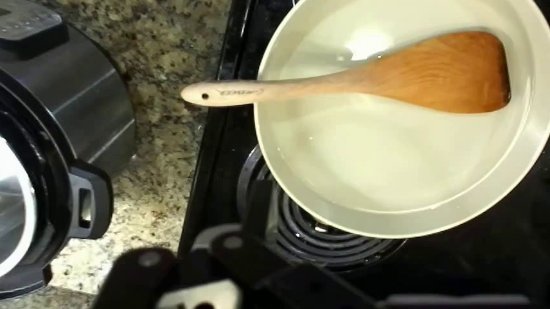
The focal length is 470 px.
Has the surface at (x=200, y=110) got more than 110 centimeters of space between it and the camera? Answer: No
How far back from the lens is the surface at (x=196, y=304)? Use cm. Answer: 11.5 centimeters
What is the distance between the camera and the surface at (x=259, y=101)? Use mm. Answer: 423 millimeters
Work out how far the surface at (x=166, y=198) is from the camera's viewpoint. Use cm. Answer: 63.7 centimeters
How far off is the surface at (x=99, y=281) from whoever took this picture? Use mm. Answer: 706 millimeters
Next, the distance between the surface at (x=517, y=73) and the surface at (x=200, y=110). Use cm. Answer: 35.5 centimeters
